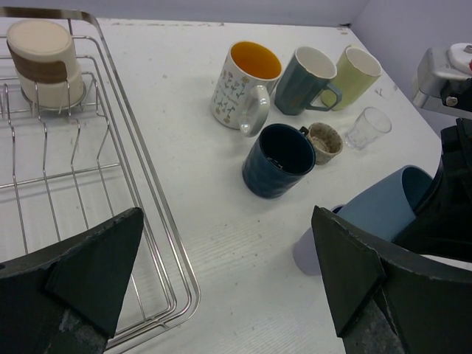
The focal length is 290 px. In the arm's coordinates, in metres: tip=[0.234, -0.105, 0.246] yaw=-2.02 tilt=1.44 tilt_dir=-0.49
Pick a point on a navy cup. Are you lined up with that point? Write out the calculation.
Navy cup: at (281, 158)
Spot straight below the gripper: (168, 306)
Gap right in the image ≈ 0.150 m
Gap up in the image ≈ 0.232 m
Image right, in the arm's axes = (cos(yaw), sin(yaw)) = (cos(-2.02), sin(-2.02)) = (-0.434, -0.901)
Image up, in the arm's axes = (-sin(yaw), cos(yaw)) = (0.901, -0.434)
Move = gap right × image right + gap up × image up = 0.150 × (-0.434, -0.901) + 0.232 × (0.901, -0.434) = (0.144, -0.236) m
New position = tip + move = (0.234, -0.105) + (0.144, -0.236) = (0.378, -0.341) m
Length of the move = √(0.144² + (-0.236)²) = 0.276 m
Lined up (within 0.02 m)? 0.276 ≥ 0.02, so no
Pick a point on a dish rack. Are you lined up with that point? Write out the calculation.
Dish rack: at (76, 166)
Spot straight below the gripper: (168, 306)
Gap right in the image ≈ -0.144 m
Gap up in the image ≈ 0.165 m
Image right, in the arm's axes = (cos(yaw), sin(yaw)) = (cos(-2.02), sin(-2.02)) = (-0.434, -0.901)
Image up, in the arm's axes = (-sin(yaw), cos(yaw)) = (0.901, -0.434)
Move = gap right × image right + gap up × image up = -0.144 × (-0.434, -0.901) + 0.165 × (0.901, -0.434) = (0.211, 0.058) m
New position = tip + move = (0.234, -0.105) + (0.211, 0.058) = (0.445, -0.047) m
Length of the move = √(0.211² + 0.058²) = 0.219 m
Lined up (within 0.02 m)? 0.219 ≥ 0.02, so no
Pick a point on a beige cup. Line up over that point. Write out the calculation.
Beige cup: at (41, 48)
Spot straight below the gripper: (168, 306)
Gap right in the image ≈ -0.187 m
Gap up in the image ≈ 0.238 m
Image right, in the arm's axes = (cos(yaw), sin(yaw)) = (cos(-2.02), sin(-2.02)) = (-0.434, -0.901)
Image up, in the arm's axes = (-sin(yaw), cos(yaw)) = (0.901, -0.434)
Move = gap right × image right + gap up × image up = -0.187 × (-0.434, -0.901) + 0.238 × (0.901, -0.434) = (0.296, 0.065) m
New position = tip + move = (0.234, -0.105) + (0.296, 0.065) = (0.530, -0.040) m
Length of the move = √(0.296² + 0.065²) = 0.303 m
Lined up to begin with (within 0.02 m)? 0.303 ≥ 0.02, so no
